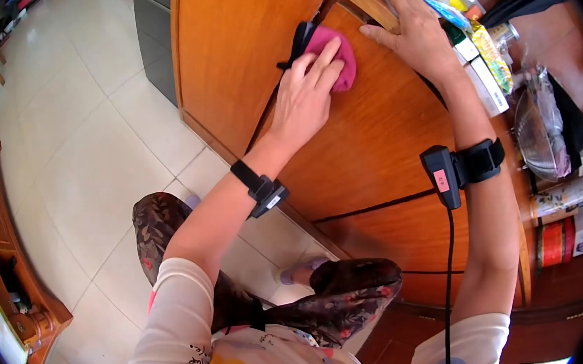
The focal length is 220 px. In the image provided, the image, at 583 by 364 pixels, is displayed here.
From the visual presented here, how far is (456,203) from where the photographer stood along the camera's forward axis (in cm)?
18.6

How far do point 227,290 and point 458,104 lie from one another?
1.654 ft

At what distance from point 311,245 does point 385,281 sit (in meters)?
0.460

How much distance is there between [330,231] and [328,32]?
71.4cm

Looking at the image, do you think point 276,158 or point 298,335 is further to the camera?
point 298,335

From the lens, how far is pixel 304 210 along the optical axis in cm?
76.2

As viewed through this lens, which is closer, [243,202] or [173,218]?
[243,202]

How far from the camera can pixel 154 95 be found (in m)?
0.761

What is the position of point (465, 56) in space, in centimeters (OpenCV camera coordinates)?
(35.0, -24.8, 27.4)

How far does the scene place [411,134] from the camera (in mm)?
291

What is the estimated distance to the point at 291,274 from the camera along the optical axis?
0.769 metres

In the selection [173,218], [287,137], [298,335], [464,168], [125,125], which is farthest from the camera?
[125,125]

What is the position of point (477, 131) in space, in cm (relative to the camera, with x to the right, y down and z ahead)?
(17.6, -4.6, 14.5)

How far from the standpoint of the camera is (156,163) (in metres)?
0.778

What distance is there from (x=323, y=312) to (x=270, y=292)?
0.377 metres

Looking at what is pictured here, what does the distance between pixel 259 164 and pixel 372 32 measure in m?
0.227

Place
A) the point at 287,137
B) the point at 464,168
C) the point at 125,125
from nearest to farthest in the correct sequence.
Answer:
the point at 464,168, the point at 287,137, the point at 125,125

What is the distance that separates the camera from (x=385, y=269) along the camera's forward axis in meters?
0.507

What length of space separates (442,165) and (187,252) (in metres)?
0.314

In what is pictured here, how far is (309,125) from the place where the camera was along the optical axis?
11.54 inches

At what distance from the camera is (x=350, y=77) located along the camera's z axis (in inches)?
10.01

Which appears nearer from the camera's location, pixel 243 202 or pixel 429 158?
pixel 429 158

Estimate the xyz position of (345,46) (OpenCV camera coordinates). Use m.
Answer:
(0.072, -0.179, 0.242)
